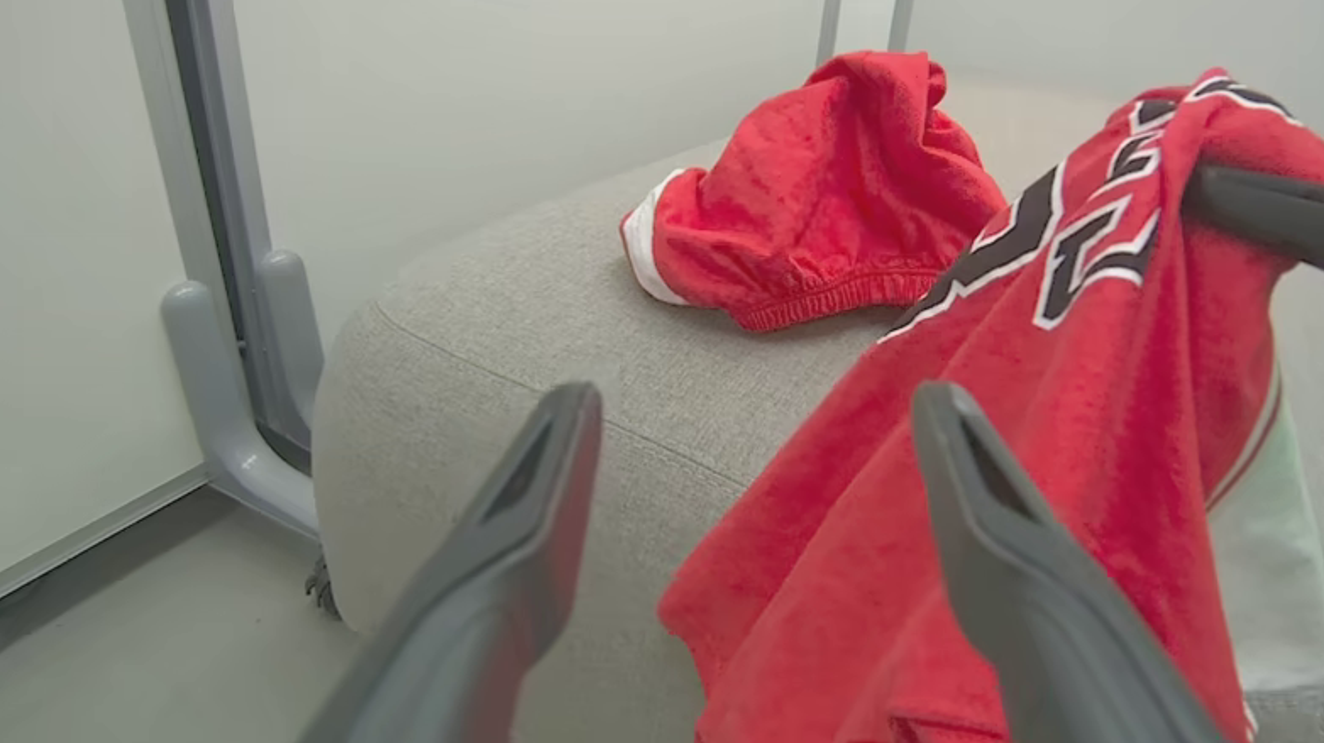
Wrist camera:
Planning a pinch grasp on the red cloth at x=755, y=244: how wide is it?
11.3 cm
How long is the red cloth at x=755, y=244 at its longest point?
17.4 cm
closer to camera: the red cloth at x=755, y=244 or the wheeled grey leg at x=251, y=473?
the red cloth
